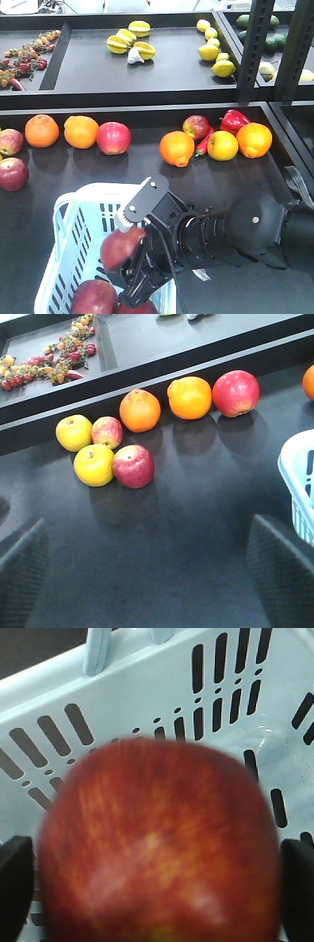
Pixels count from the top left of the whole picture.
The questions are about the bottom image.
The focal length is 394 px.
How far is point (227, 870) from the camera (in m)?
0.094
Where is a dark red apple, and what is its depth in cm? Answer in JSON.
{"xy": [159, 859], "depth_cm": 9.3}
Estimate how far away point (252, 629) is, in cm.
23.1
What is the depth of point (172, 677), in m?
0.228
